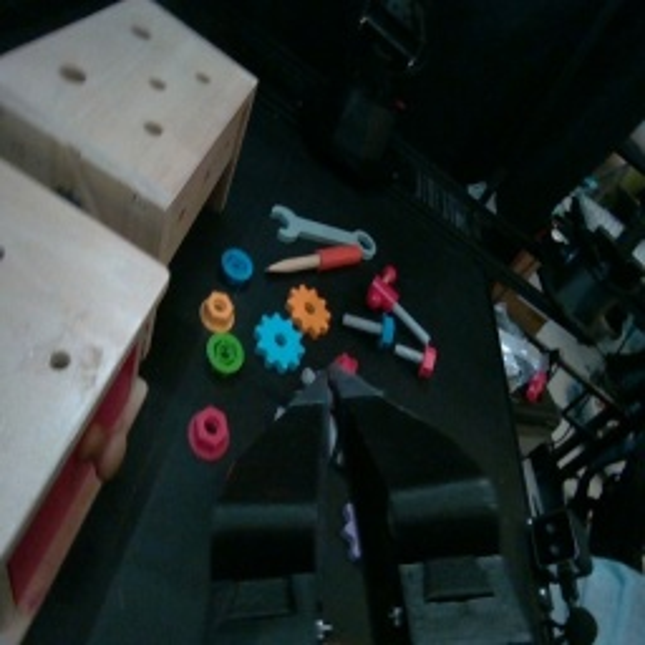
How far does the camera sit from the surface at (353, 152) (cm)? It's about 68.5 centimeters away.
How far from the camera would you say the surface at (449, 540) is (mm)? Close to 70 millimeters.
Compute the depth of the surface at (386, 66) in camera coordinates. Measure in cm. Its depth is about 66.7 centimeters.
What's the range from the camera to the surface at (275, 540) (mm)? Looks like 70 millimeters.
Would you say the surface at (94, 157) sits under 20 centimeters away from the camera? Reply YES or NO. NO
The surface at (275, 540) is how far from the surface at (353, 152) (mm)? Around 669 millimeters, point to point.
